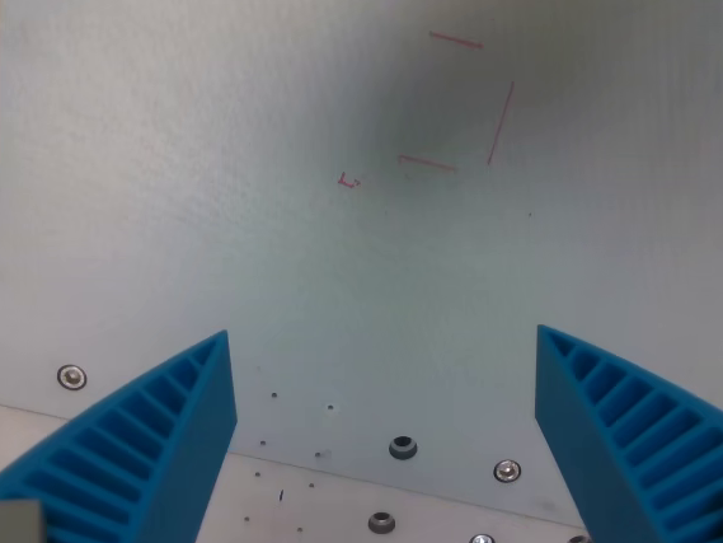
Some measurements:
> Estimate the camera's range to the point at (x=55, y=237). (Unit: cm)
33.9
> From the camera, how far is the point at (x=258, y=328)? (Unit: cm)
35.7
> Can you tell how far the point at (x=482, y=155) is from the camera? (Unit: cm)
32.4
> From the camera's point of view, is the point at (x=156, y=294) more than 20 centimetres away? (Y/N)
Y.
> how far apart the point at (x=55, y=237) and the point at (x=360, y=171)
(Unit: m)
0.136
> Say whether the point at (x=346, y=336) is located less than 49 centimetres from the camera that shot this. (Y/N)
Y.
